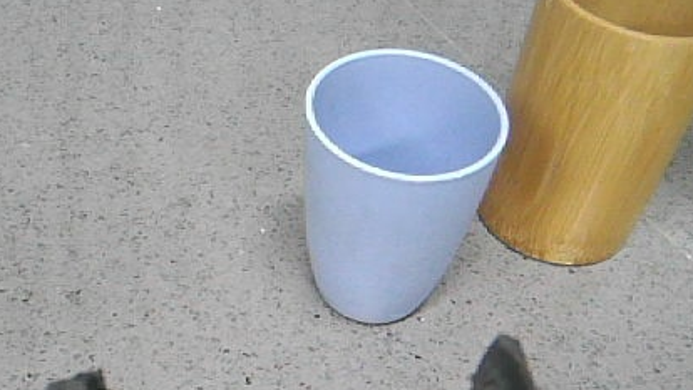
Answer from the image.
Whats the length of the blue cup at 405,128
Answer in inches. roughly 4.5 in
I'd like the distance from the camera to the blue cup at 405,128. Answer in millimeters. roughly 361 mm
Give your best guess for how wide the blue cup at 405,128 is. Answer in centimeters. roughly 7.0 cm
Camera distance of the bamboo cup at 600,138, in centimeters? roughly 35.2 cm
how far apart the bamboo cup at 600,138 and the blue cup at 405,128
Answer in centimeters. roughly 8.2 cm
